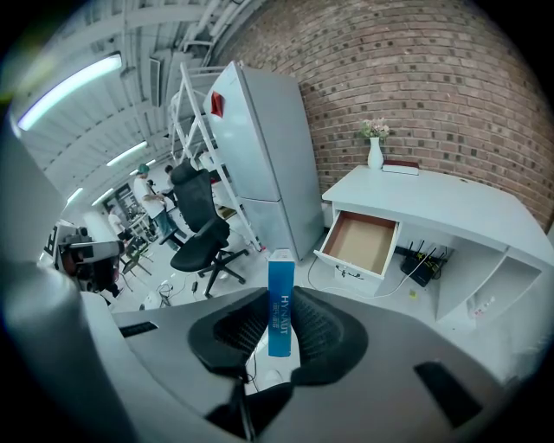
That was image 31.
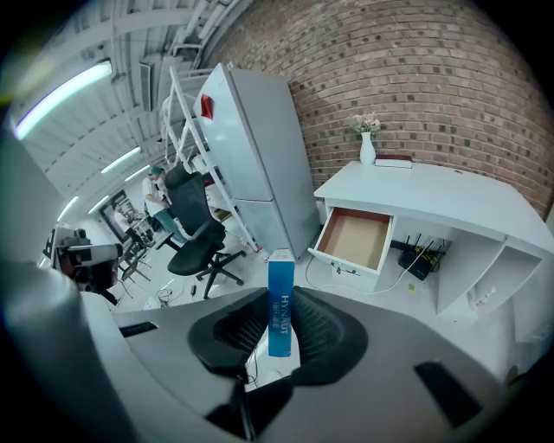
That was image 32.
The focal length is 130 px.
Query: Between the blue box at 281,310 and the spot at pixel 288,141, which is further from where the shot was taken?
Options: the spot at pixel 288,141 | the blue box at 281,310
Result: the spot at pixel 288,141
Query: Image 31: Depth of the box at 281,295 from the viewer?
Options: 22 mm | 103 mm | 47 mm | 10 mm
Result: 103 mm
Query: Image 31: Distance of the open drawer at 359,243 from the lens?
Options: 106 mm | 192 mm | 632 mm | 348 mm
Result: 632 mm
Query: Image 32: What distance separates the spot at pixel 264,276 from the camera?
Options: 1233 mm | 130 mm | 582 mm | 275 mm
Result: 1233 mm
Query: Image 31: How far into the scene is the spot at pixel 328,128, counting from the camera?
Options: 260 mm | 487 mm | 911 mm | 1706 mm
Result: 911 mm
